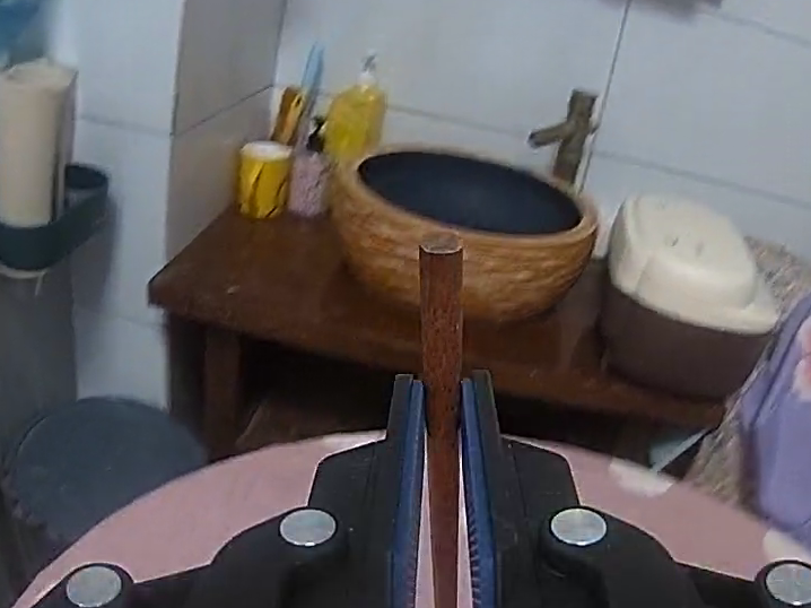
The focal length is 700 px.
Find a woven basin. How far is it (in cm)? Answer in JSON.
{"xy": [519, 271], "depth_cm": 87.8}
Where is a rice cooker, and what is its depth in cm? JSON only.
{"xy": [688, 318], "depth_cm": 78.7}
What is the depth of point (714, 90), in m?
1.18
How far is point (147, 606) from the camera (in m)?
0.06
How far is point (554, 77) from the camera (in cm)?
120.5
